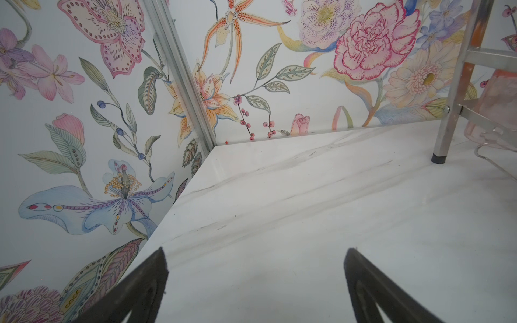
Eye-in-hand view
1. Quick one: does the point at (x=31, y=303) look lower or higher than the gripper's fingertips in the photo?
lower
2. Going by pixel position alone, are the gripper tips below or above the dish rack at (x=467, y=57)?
below
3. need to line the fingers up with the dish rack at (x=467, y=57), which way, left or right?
right
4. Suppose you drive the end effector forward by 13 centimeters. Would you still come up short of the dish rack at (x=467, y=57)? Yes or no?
yes
